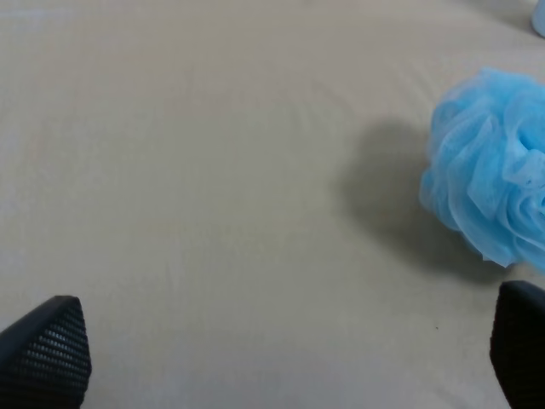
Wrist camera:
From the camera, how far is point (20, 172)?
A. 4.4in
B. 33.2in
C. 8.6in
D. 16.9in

D. 16.9in

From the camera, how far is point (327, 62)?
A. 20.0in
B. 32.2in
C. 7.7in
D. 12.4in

A. 20.0in

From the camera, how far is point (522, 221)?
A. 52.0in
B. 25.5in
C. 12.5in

C. 12.5in

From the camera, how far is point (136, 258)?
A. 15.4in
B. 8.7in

A. 15.4in

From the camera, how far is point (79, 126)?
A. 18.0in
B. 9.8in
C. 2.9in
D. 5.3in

A. 18.0in

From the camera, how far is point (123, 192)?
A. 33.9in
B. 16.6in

B. 16.6in

